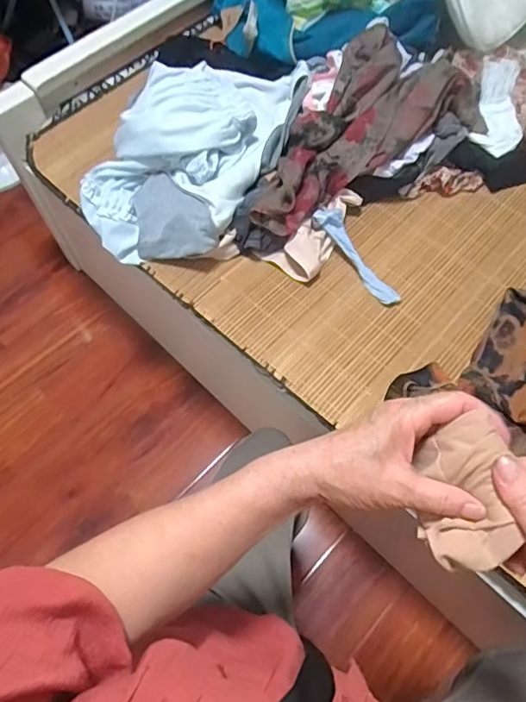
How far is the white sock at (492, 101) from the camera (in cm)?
93.4
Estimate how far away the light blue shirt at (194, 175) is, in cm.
84.4
